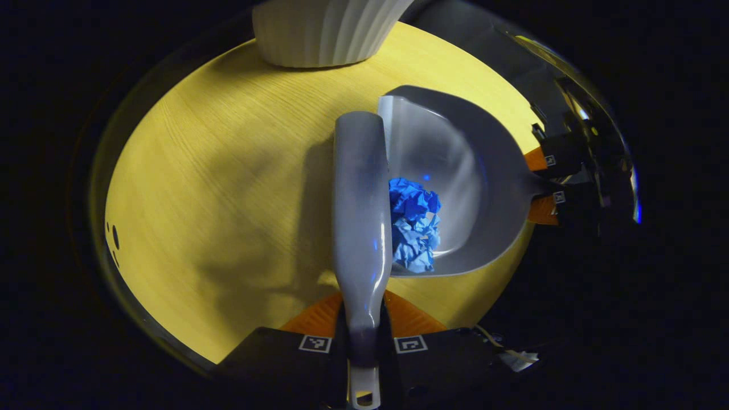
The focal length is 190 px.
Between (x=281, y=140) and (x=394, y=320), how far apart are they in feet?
0.678

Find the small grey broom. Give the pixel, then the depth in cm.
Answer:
[360,216], 11.2 cm

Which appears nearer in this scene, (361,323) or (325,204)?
(361,323)

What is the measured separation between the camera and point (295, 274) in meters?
0.173

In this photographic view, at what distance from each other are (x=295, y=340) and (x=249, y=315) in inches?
6.71

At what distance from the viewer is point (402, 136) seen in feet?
0.710

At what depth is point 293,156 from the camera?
6.73 inches

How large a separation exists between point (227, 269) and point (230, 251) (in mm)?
27

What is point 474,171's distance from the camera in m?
0.235

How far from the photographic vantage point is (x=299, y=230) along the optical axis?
17.4 cm

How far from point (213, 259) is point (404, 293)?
0.756ft

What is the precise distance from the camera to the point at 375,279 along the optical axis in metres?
0.104

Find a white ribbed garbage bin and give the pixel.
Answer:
(324, 28)

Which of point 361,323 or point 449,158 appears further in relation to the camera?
point 449,158

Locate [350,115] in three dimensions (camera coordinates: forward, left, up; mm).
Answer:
(128, 11, 84)

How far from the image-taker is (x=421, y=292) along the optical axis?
7.52 inches

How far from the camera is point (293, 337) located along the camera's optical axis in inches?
2.55

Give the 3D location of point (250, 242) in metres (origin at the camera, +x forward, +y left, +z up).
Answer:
(0.163, 0.120, -0.041)

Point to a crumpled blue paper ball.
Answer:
(414, 223)

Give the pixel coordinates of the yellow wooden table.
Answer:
[228, 188]

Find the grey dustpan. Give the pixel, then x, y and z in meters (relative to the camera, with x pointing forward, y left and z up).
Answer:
(463, 171), at (0.232, -0.146, 0.062)

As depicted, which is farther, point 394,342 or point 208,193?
point 208,193
